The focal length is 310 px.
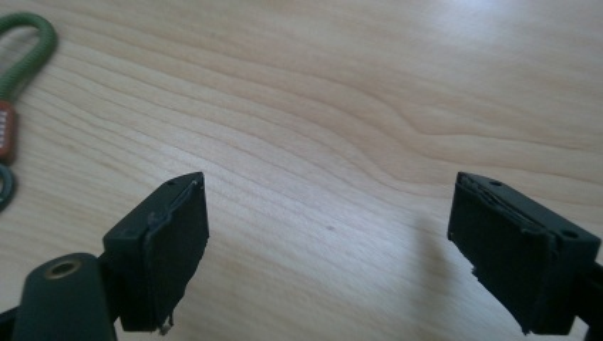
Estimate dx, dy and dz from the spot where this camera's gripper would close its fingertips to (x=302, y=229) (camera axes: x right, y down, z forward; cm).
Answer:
(-0.8, 1.6, 0.5)

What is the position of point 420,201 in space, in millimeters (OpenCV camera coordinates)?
(46, 12, 119)

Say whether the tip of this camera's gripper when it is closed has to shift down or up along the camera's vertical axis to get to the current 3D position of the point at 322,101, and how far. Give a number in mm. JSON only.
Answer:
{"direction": "up", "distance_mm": 38}

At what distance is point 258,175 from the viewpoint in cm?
12.8

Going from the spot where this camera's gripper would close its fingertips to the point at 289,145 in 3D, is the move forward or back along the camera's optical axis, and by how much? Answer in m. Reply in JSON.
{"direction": "forward", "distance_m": 0.021}

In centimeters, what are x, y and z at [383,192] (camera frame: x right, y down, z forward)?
(3.2, 0.9, 12.2)

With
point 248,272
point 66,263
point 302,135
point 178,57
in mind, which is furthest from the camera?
point 178,57

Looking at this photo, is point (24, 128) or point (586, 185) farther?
point (24, 128)

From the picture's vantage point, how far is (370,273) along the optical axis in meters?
0.109

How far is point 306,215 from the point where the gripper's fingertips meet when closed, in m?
0.015

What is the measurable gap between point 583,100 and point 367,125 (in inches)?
3.73

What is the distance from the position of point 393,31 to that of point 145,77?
12.9 cm

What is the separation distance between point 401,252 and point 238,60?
0.390ft

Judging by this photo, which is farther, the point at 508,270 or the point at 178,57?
the point at 178,57

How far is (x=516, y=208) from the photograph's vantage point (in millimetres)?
70

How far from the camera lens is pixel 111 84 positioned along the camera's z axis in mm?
157

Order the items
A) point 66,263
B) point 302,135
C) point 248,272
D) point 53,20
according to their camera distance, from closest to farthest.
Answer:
point 66,263, point 248,272, point 302,135, point 53,20

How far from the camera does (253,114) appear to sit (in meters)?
0.142

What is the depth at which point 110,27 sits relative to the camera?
0.176 m

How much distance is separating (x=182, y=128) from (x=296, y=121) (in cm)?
5.2

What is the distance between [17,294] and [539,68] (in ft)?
0.757

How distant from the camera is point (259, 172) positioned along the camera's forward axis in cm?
12.9

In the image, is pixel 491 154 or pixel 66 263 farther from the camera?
pixel 491 154

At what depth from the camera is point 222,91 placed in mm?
149

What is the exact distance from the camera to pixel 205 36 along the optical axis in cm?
16.7

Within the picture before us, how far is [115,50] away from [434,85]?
6.57 inches

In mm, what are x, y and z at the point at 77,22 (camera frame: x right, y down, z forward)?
(-132, -88, 181)
